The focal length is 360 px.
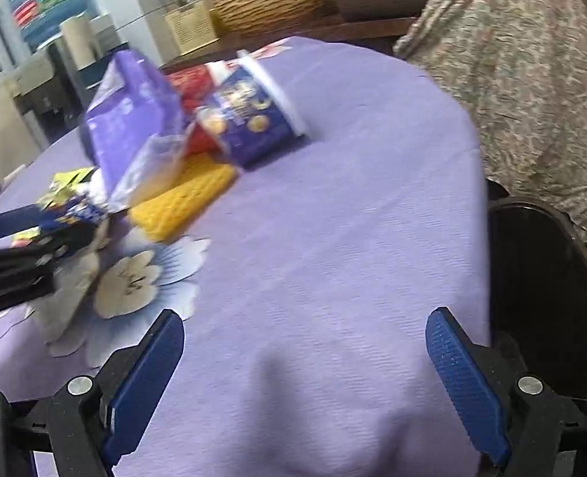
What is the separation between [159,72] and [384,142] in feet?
0.620

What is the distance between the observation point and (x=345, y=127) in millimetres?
279

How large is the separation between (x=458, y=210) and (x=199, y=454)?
0.594 ft

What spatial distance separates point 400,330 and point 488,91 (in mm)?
681

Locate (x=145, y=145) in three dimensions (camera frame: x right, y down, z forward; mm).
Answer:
(-109, -67, 240)

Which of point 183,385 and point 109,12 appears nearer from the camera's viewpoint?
point 183,385

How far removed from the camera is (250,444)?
128 mm

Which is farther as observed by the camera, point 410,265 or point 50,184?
point 50,184

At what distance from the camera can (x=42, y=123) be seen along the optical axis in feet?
3.310

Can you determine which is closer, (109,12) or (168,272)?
(168,272)

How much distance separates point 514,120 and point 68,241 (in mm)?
782

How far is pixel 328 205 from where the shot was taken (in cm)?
22.1

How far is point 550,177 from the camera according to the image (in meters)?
0.668

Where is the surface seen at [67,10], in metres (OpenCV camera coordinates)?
(-0.732, -0.707, 0.791)

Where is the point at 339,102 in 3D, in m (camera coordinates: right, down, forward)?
(0.042, -0.126, 0.311)

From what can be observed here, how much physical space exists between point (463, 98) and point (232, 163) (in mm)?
588

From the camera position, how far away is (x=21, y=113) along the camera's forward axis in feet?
3.147

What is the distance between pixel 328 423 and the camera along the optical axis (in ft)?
0.417

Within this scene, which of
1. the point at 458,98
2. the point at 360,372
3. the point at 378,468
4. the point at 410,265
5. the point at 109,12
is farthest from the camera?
the point at 109,12

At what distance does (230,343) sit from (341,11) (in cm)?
73.6

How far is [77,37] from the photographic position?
761 millimetres

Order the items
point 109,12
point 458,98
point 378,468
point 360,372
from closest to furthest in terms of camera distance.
point 378,468 < point 360,372 < point 458,98 < point 109,12

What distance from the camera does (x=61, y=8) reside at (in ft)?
2.514
